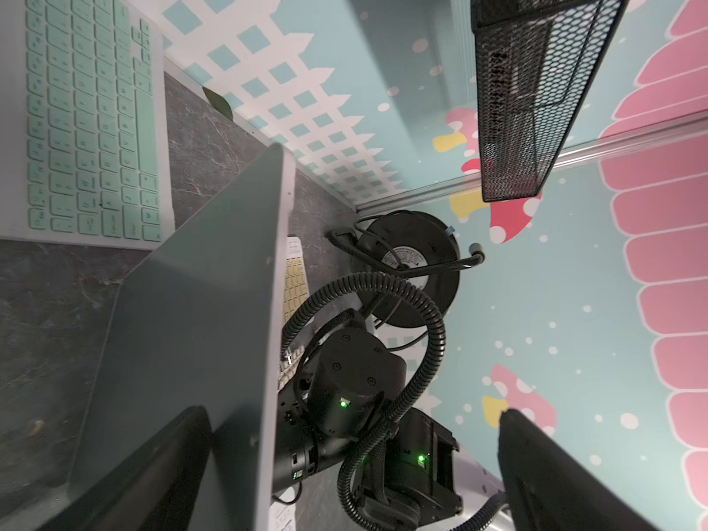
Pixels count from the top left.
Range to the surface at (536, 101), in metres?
It's about 0.265 m away.
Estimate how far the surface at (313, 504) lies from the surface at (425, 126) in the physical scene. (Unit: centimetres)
My estimate is 66.0 cm.
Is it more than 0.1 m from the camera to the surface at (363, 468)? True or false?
true
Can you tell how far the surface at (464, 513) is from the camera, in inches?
About 10.6 in.
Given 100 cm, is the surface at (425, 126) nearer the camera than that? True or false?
true
